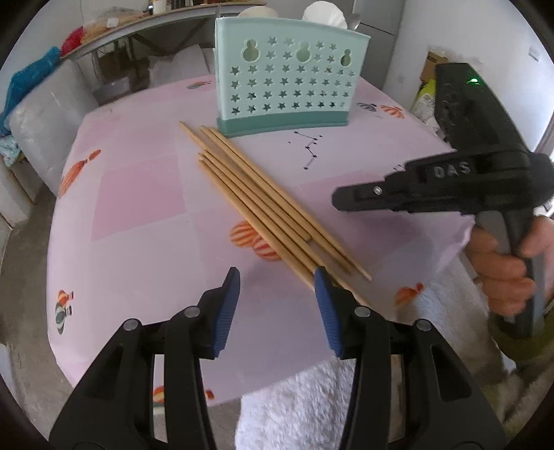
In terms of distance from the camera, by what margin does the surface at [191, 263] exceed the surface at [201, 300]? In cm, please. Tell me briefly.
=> About 4.9cm further away.
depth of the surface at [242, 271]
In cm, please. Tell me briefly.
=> About 13.5cm.
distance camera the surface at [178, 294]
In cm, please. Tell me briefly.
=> About 12.0cm.
